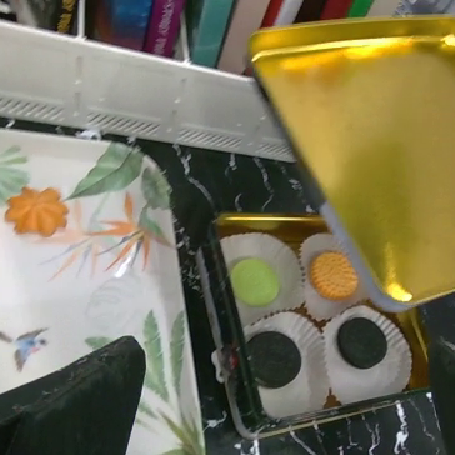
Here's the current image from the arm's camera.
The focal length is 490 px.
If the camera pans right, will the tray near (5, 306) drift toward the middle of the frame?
no
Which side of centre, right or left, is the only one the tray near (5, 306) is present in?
left
